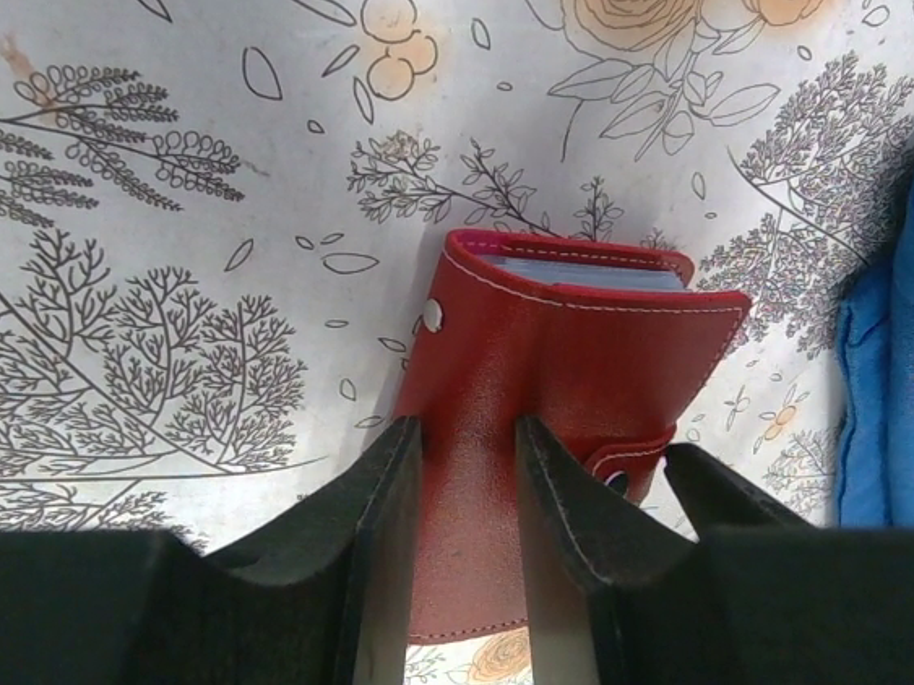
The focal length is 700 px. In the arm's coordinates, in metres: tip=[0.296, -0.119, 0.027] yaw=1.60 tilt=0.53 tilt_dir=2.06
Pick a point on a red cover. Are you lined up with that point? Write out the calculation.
Red cover: at (590, 357)
Spot straight below the gripper: (470, 420)
Gap right in the picture ≈ 0.023 m
Gap up in the picture ≈ 0.014 m
Picture right, in the arm's axes = (cos(yaw), sin(yaw)) = (cos(1.60), sin(1.60)) = (-0.029, 1.000)
Picture up, in the arm's axes = (-sin(yaw), cos(yaw)) = (-1.000, -0.029)
Move = gap right · picture right + gap up · picture up = 0.023 · (-0.029, 1.000) + 0.014 · (-1.000, -0.029) = (-0.015, 0.023) m
Goal = tip + move = (0.296, -0.119) + (-0.015, 0.023) = (0.281, -0.096) m
Length of the move = √((-0.015)² + 0.023²) = 0.027 m
Lined up (within 0.02 m)? 0.027 ≥ 0.02, so no
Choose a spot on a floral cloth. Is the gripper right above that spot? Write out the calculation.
Floral cloth: at (150, 138)
Spot straight below the gripper: (470, 420)
Gap right in the picture ≈ -0.046 m
Gap up in the picture ≈ 0.063 m
Picture right, in the arm's axes = (cos(yaw), sin(yaw)) = (cos(1.60), sin(1.60)) = (-0.029, 1.000)
Picture up, in the arm's axes = (-sin(yaw), cos(yaw)) = (-1.000, -0.029)
Move = gap right · picture right + gap up · picture up = -0.046 · (-0.029, 1.000) + 0.063 · (-1.000, -0.029) = (-0.062, -0.048) m
Goal = tip + move = (0.296, -0.119) + (-0.062, -0.048) = (0.234, -0.167) m
Length of the move = √((-0.062)² + (-0.048)²) = 0.078 m
Lined up (within 0.02 m)? 0.078 ≥ 0.02, so no
